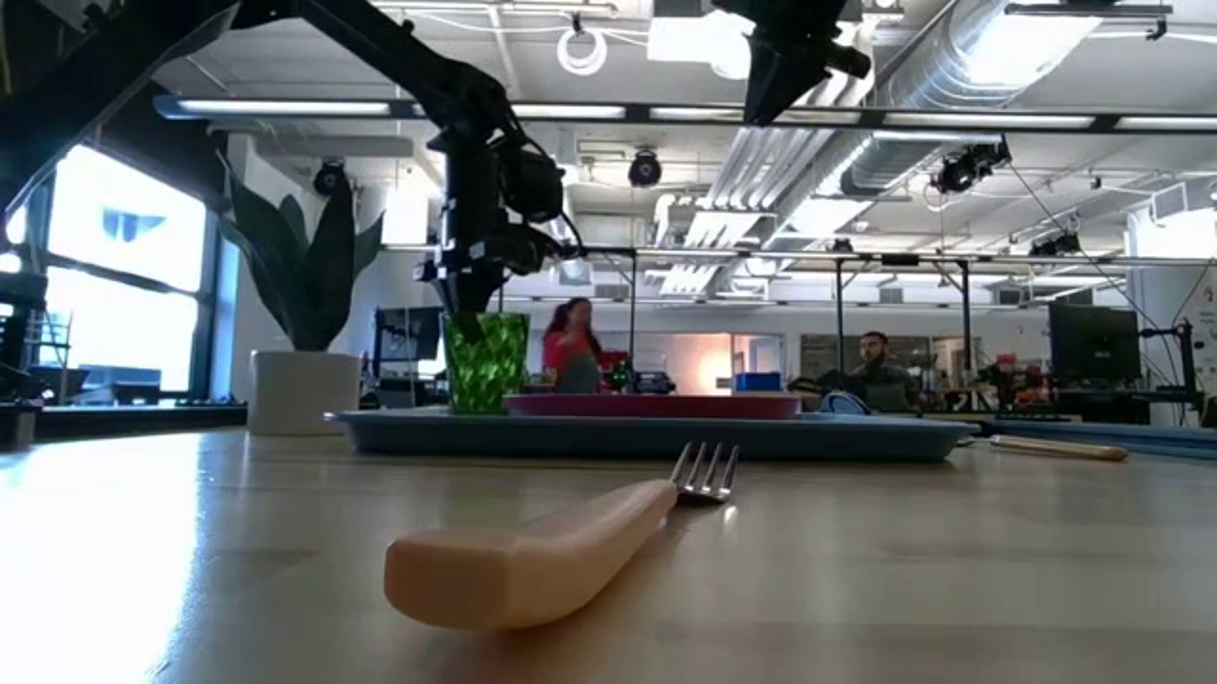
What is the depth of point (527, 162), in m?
0.682
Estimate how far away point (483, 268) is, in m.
0.625
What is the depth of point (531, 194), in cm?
68.5
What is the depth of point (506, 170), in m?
0.682
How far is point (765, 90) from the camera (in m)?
0.580
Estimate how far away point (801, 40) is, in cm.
58.0
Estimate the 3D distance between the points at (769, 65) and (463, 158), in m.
0.312
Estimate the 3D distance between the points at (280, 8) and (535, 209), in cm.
29.9
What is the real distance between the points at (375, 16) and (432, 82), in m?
0.073
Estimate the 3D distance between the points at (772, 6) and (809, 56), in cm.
9.5
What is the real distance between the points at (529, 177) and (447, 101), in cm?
11.1
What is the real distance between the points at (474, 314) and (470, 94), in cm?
22.2
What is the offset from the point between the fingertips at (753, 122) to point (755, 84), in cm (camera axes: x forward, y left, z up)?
-2.7, 0.5, 2.7
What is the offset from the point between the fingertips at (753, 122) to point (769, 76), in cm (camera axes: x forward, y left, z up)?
-4.4, -0.4, 2.7
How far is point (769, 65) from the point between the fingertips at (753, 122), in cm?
5.6
